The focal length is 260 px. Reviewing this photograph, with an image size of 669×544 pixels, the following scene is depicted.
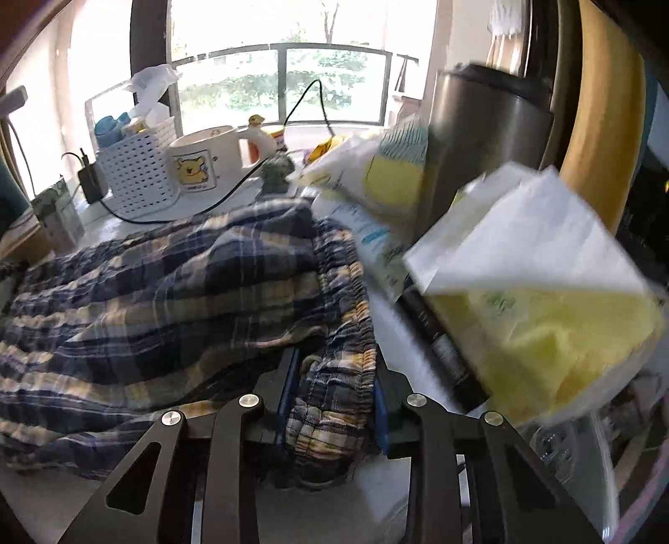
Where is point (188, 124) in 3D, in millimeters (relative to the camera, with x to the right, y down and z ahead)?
(-1109, -1256, 1480)

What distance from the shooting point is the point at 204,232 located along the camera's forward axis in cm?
14.6

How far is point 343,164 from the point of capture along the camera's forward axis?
0.179m

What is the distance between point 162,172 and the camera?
0.255m

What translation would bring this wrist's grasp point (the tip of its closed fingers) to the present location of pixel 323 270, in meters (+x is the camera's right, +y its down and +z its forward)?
(-0.005, -0.044, 0.000)

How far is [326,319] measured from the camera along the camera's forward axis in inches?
4.53

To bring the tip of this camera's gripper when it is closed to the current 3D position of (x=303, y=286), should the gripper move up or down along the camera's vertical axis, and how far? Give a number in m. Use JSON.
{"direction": "up", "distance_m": 0.036}

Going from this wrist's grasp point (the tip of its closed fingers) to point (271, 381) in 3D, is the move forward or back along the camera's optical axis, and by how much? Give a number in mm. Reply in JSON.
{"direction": "back", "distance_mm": 43}

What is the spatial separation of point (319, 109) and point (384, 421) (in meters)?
2.131

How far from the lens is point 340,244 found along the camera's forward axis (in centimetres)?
13.8

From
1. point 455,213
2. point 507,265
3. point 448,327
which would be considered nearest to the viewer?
point 507,265

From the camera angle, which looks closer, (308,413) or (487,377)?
(308,413)

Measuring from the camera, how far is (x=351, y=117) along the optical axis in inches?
69.33

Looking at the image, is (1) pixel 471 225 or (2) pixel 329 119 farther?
(2) pixel 329 119

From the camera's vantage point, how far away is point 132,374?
10.2cm

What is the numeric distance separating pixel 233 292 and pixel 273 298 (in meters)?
0.020

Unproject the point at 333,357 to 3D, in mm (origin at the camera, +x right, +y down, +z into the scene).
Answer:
(1, 28, 100)

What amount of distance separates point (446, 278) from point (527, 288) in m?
0.036

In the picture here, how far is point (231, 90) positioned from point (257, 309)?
2035 millimetres

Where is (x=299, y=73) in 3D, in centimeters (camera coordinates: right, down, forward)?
(-23.2, -154.6, 138.8)

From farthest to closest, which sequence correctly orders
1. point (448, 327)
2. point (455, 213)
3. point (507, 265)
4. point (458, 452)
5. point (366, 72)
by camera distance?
point (366, 72) > point (448, 327) > point (455, 213) > point (507, 265) > point (458, 452)

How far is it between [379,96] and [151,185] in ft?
6.716

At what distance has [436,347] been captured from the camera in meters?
0.140

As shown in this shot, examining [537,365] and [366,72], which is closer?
[537,365]

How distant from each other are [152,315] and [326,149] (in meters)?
0.239

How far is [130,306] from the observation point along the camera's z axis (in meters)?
0.122

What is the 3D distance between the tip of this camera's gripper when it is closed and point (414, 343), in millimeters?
60
